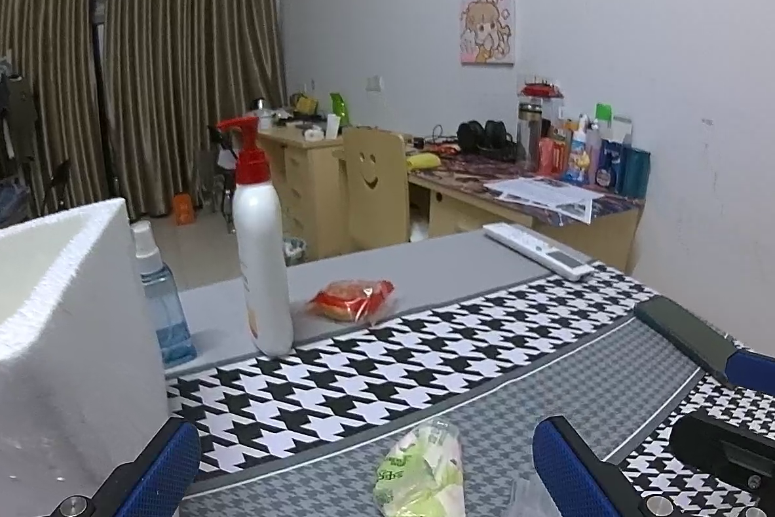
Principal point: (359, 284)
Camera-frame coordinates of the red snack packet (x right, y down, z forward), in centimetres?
(-2.3, -0.2, 39.3)

